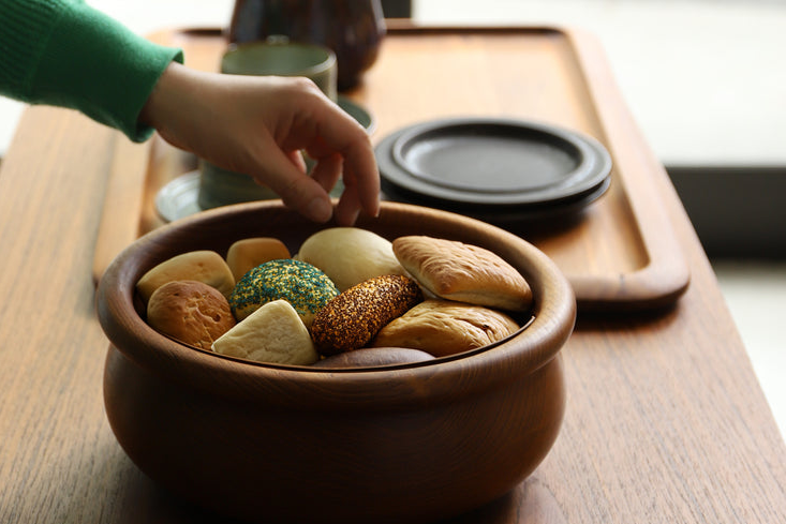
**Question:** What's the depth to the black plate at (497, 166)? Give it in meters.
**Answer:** ~1.574 m

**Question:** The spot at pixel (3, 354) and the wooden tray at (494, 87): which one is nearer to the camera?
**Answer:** the spot at pixel (3, 354)

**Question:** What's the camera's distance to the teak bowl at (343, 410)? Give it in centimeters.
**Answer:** ~114.6 cm

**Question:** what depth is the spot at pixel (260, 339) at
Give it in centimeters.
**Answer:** ~119.7 cm

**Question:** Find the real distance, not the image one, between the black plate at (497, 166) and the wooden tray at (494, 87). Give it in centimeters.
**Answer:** ~21.5 cm

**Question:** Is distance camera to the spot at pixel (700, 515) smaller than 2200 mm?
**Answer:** yep

